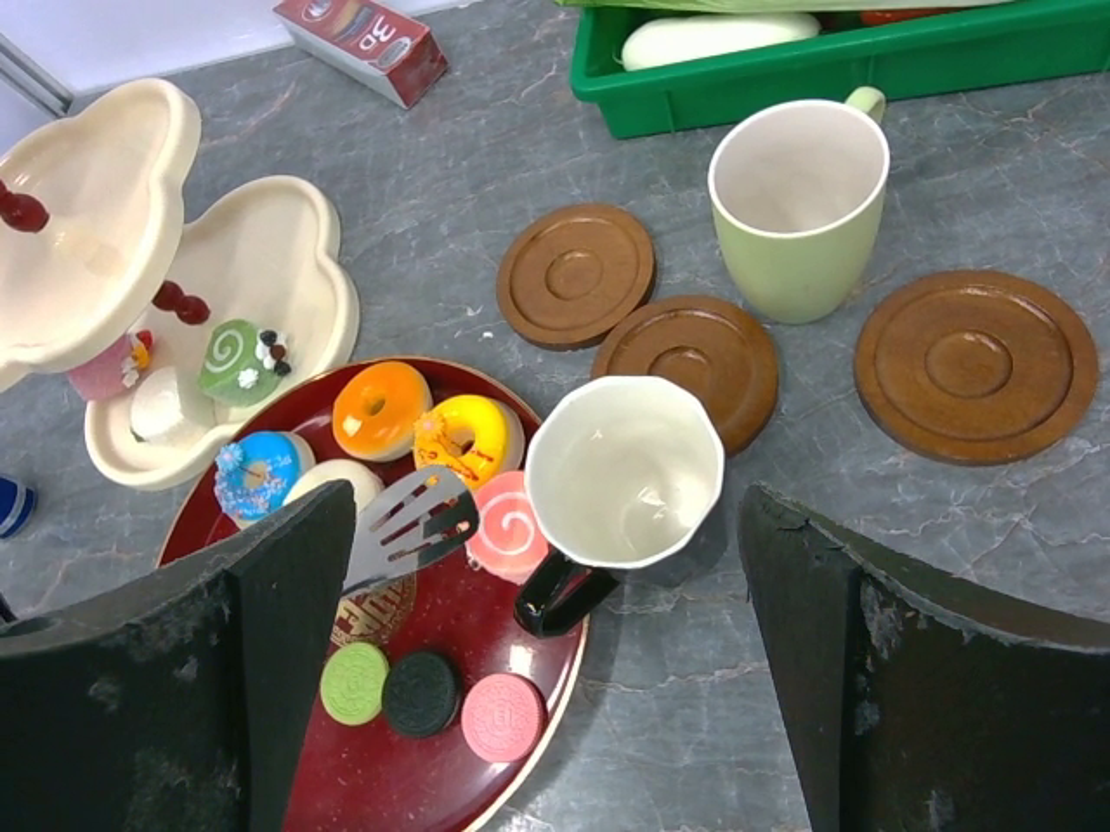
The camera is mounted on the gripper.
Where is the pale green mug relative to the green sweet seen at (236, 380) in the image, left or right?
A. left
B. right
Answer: B
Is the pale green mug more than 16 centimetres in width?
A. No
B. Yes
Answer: A
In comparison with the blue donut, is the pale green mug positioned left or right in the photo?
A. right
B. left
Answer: A
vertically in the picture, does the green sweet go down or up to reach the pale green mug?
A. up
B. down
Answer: A
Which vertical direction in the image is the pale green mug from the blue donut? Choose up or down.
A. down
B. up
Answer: B
